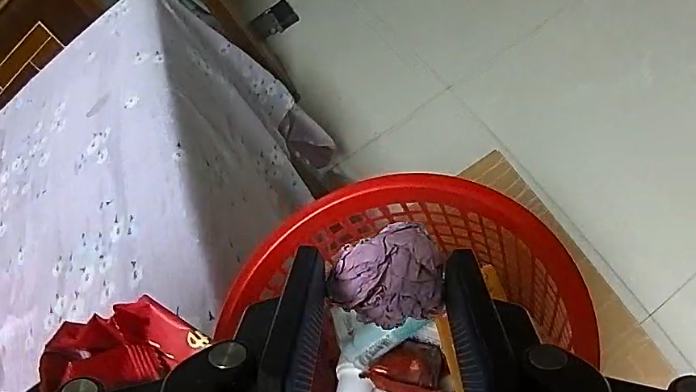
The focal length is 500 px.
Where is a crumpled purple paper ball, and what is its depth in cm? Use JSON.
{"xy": [389, 275], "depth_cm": 11.6}
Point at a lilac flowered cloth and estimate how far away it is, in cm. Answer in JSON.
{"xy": [90, 174], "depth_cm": 46.8}
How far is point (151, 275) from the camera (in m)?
0.338
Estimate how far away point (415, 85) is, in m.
1.412
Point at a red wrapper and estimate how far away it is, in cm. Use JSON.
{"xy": [123, 343], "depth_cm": 15.1}
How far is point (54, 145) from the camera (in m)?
0.545
